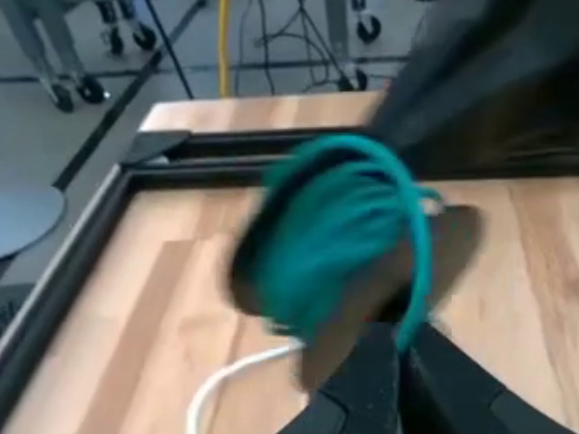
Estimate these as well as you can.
Prompt: Depth estimate for the point at (250, 339), please.
A) 24.8 inches
B) 15.7 inches
Response: B)

Prompt: How far does the coil at pixel (335, 238) lie from the point of view of this shot?
A) 5.2 inches
B) 3.2 inches
Response: A)

Prompt: What distance separates the point at (525, 328) from the camera?
A) 3.1 inches
B) 14.4 inches
C) 1.4 inches
D) 6.6 inches
Response: B)

Prompt: is the point at (297, 422) nearer to camera compared to the point at (112, 416)
A) Yes
B) No
Response: A)

Prompt: is the camera less than 43 inches away from the point at (304, 85)
A) Yes
B) No
Response: B)

Prompt: Camera distance of the point at (528, 256)?
A) 30.0 inches
B) 16.5 inches
Response: B)

